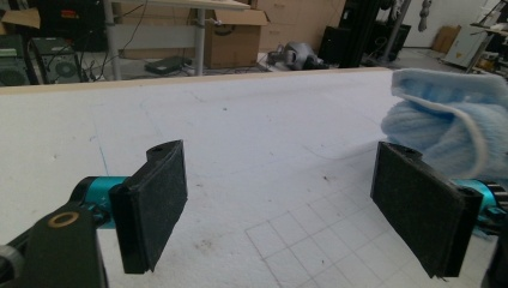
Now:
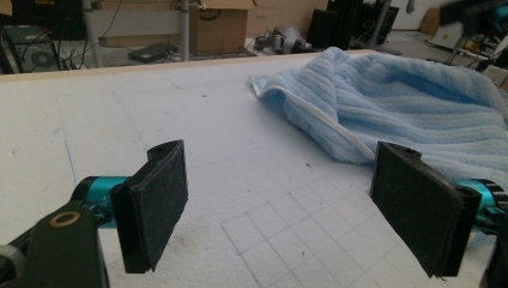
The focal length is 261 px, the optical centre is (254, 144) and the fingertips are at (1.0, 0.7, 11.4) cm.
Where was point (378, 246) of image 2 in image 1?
[394, 259]
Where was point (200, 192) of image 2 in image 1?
[225, 200]
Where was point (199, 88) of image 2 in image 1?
[220, 101]
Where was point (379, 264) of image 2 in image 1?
[396, 275]
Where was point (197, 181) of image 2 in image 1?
[221, 190]
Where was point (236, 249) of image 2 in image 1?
[260, 254]
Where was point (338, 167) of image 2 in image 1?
[355, 181]
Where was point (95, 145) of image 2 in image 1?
[127, 153]
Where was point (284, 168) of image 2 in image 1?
[303, 180]
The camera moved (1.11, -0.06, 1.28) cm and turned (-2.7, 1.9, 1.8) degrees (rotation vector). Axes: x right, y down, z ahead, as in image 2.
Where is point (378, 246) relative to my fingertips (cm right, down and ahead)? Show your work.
Same point in image 1: (394, 259)
Lens distortion: small
Without the rotation = (394, 259) rotated by (2.7, -1.9, -1.8) degrees = (384, 239)
Parallax in y = 239 − 246 = -7 px, too small to triangulate
Depth by eye ≈ 17.2 cm
Right of the camera = (x − centre x) × depth / focal length = (378 − 254) × 17.2 / 261 = 8.2 cm
Down from the camera = (y − centre y) × depth / focal length = (246 − 144) × 17.2 / 261 = 6.7 cm
From the fingertips = (right, down, depth) − fingertips = (8.2, 6.7, 17.2) − (1.0, 0.7, 11.4) = (7.2, 6.0, 5.8) cm
Would the fingertips close on that exact spot? no
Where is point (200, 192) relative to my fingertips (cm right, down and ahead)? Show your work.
Same point in image 1: (225, 200)
Lens distortion: small
Without the rotation = (225, 200) rotated by (2.7, -1.9, -1.8) degrees = (218, 188)
Parallax in x = 218 − 200 = 18 px
Pixels from centre = 218 − 254 = -36 px
Depth = (focal length × move right − pixels from centre × move ahead) / parallax = (261 × 1.11 − (-36) × 1.28) / 18 = (289.71 − (-46.08)) / 18 = 335.79 / 18 = 18.7 cm
Right of the camera = (x − centre x) × depth / focal length = (200 − 254) × 18.7 / 261 = -3.9 cm
Down from the camera = (y − centre y) × depth / focal length = (192 − 144) × 18.7 / 261 = 3.4 cm
From the fingertips = (right, down, depth) − fingertips = (-3.9, 3.4, 18.7) − (1.0, 0.7, 11.4) = (-4.9, 2.7, 7.3) cm
Would the fingertips close on that exact spot? no
